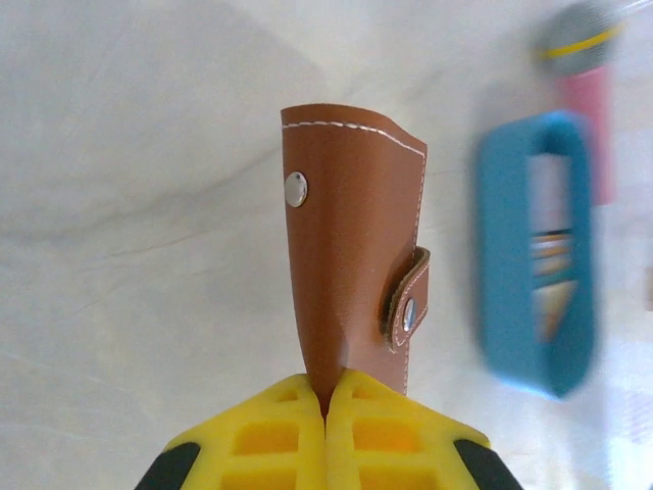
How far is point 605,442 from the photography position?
1.408 ft

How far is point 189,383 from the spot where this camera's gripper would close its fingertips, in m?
0.083

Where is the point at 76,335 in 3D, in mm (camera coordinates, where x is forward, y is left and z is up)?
(132, 82, -30)

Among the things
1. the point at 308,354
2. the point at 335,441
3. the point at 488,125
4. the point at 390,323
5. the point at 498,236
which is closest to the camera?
the point at 335,441

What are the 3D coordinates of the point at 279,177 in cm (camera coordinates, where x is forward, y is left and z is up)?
(18.1, 1.9, 3.1)

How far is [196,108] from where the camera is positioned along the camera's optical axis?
15.8cm

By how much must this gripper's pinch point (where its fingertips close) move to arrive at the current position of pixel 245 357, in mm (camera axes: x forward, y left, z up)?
(77, 33, -12)

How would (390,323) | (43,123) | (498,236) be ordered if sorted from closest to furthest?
(390,323), (43,123), (498,236)

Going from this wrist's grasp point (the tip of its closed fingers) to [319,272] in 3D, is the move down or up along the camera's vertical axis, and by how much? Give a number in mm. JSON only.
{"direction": "up", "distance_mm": 30}

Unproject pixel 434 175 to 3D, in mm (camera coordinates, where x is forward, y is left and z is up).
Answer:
(248, -70, 44)

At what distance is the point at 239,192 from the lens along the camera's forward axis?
16.9 cm

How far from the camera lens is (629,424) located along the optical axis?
0.475 m

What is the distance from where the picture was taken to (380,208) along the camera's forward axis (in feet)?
0.285

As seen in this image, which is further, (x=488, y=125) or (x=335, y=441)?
(x=488, y=125)

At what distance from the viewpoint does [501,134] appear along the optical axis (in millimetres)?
258

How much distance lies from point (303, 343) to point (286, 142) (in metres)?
0.041

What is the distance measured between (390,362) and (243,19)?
15.1 cm

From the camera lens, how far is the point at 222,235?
16.4 centimetres

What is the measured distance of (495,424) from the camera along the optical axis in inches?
11.47

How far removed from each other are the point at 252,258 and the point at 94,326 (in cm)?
6.4

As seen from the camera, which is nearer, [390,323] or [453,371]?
[390,323]

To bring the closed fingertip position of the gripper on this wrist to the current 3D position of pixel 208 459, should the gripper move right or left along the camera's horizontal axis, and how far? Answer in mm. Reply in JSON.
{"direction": "left", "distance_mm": 17}

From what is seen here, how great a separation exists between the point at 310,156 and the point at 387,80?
0.171 meters

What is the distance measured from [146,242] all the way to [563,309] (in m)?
0.308

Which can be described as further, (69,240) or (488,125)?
(488,125)

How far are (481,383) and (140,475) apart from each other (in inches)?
8.83

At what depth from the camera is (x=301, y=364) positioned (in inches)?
7.37
